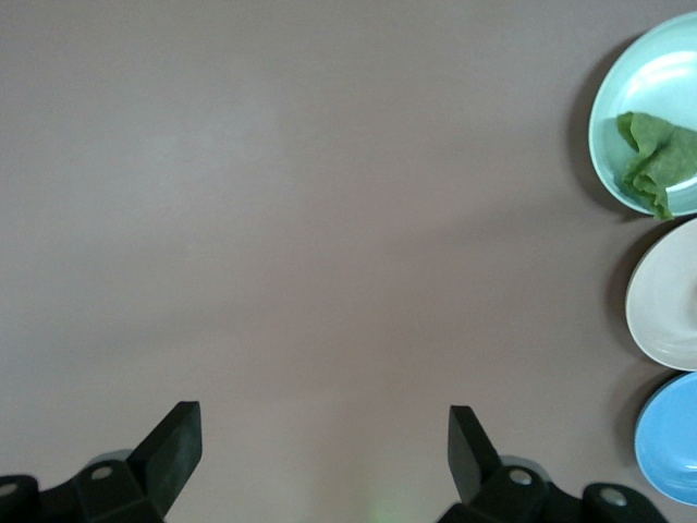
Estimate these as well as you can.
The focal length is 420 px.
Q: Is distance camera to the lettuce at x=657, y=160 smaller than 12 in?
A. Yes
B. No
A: B.
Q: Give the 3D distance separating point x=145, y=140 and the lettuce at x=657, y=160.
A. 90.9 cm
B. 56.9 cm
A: B.
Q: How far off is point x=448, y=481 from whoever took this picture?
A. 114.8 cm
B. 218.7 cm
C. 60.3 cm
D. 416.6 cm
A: C.
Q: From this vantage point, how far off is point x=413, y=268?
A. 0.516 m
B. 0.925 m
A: A.
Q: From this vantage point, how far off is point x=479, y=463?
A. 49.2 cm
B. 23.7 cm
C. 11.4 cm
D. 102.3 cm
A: C.
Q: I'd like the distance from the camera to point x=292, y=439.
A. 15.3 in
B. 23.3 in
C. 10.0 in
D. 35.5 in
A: B.
